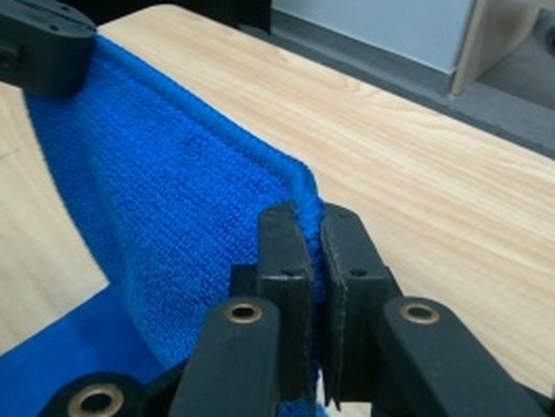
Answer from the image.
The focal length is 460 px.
pixel 352,338 depth (from camera): 0.076 m
camera range to pixel 430,177: 0.326 m
farther item, pixel 533,338 vs pixel 250,19: pixel 250,19
pixel 359,254 z distance from camera: 0.083 m
pixel 367,78 depth: 1.571 m
pixel 9,237 observed depth: 0.287 m
